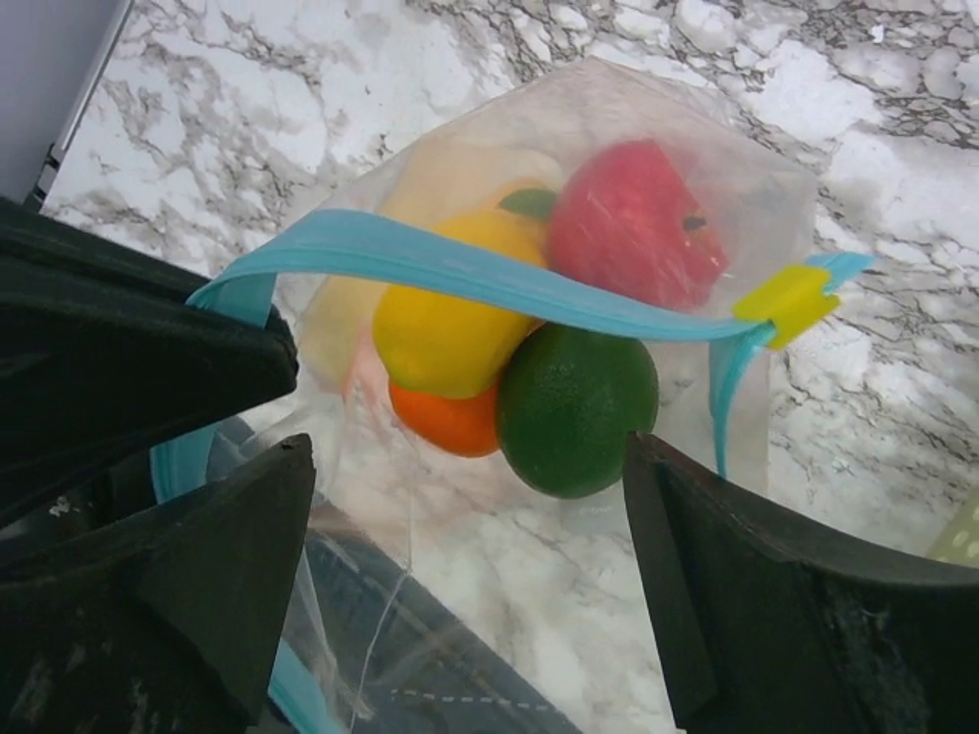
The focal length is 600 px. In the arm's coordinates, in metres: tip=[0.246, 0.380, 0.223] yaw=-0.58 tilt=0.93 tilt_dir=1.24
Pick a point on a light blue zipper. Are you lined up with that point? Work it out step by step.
Light blue zipper: at (364, 245)
Where the gripper would land if it went straight down: (557, 424)
Offset right in the picture ≈ 0.008 m (measured in the arm's xy plane; from this camera angle, the point appears left of the landing spot)
Offset up in the picture ≈ 0.037 m
Picture right, in the arm's axes = (cos(yaw), sin(yaw)) = (cos(-0.58), sin(-0.58)) = (0.836, -0.548)
Picture up, in the arm's axes = (-sin(yaw), cos(yaw)) = (0.548, 0.836)
Move = offset right × picture right + offset up × picture up = 0.008 × (0.836, -0.548) + 0.037 × (0.548, 0.836) = (0.027, 0.027) m
New position = tip + move = (0.246, 0.380) + (0.027, 0.027) = (0.273, 0.407) m
Length of the move = √(0.027² + 0.027²) = 0.038 m
Lined up (within 0.02 m)? 0.038 ≥ 0.02, so no
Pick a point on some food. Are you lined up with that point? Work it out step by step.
Food: at (578, 389)
Where the gripper would land if it went straight down: (557, 424)
Offset right in the picture ≈ 0.009 m
Offset up in the picture ≈ 0.014 m
Picture right, in the arm's axes = (cos(yaw), sin(yaw)) = (cos(-0.58), sin(-0.58)) = (0.836, -0.548)
Picture up, in the arm's axes = (-sin(yaw), cos(yaw)) = (0.548, 0.836)
Move = offset right × picture right + offset up × picture up = 0.009 × (0.836, -0.548) + 0.014 × (0.548, 0.836) = (0.015, 0.007) m
New position = tip + move = (0.246, 0.380) + (0.015, 0.007) = (0.261, 0.387) m
Length of the move = √(0.015² + 0.007²) = 0.017 m
Lined up (within 0.02 m)? 0.017 < 0.02, so yes
